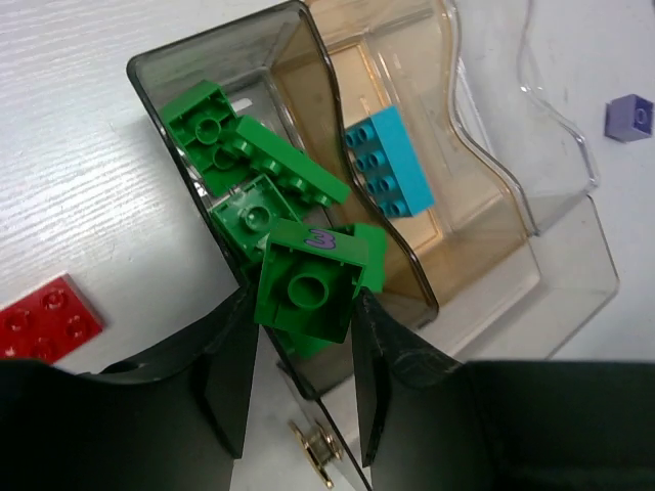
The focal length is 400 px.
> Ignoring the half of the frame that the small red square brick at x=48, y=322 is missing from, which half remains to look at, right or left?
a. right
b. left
b
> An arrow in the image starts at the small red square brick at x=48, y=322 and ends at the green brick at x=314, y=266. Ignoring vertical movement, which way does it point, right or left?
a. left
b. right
b
